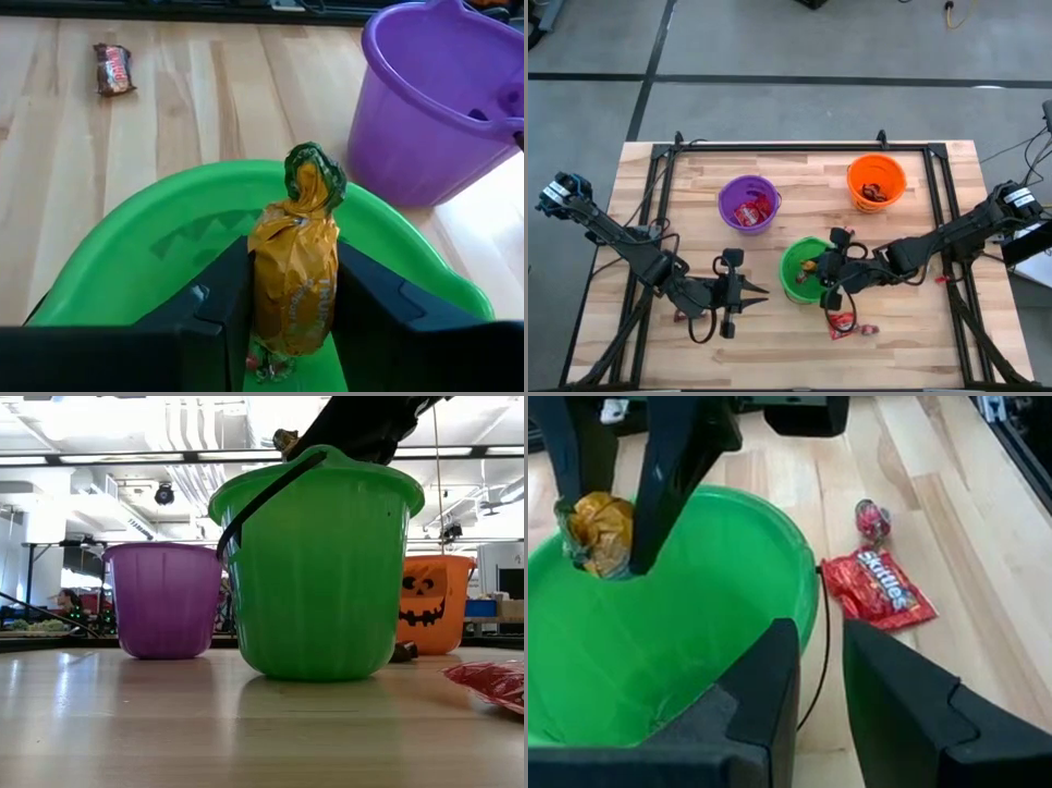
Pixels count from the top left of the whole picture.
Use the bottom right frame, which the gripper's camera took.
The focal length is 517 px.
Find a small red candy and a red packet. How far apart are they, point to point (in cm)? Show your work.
Small red candy: pixel (871, 520), depth ≈ 41.0 cm
Red packet: pixel (876, 590), depth ≈ 37.8 cm
Difference in the image plane ≈ 5.3 cm
Depth difference = 41.0 - 37.8 = 3.2 cm
Total distance = sqrt(difference in the image plane^2 + depth difference^2) = sqrt(5.3^2 + 3.2^2) = 6.2 cm
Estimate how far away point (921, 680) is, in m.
0.07
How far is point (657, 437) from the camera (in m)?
0.20
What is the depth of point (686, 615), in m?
0.35
